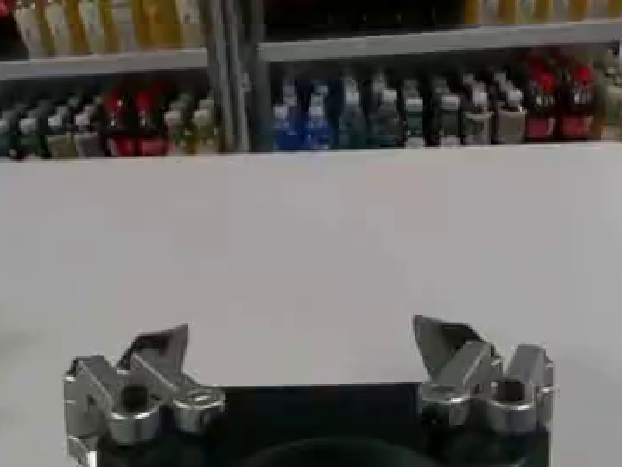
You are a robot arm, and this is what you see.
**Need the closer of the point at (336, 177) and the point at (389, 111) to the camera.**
point at (336, 177)

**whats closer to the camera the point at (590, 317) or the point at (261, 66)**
point at (590, 317)

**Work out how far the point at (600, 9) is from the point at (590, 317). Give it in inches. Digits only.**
41.6

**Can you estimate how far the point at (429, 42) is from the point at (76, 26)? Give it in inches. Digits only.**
29.9

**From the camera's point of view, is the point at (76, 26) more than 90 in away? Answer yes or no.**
no

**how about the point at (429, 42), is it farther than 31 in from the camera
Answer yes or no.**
yes

